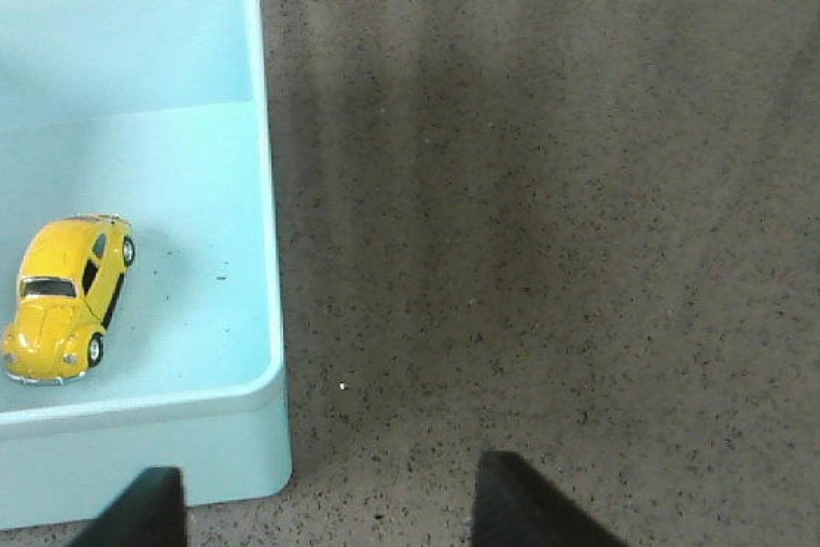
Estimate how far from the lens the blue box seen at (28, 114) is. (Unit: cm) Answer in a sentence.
The blue box seen at (28, 114) is at a depth of 49.5 cm.
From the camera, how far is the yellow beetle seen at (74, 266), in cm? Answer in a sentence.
The range from the camera to the yellow beetle seen at (74, 266) is 37.0 cm.
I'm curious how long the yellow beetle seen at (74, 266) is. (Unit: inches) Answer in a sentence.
The actual length of the yellow beetle seen at (74, 266) is close to 3.8 in.
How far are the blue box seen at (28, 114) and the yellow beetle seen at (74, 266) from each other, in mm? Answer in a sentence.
Measured point to point, the blue box seen at (28, 114) and the yellow beetle seen at (74, 266) are 185 mm apart.
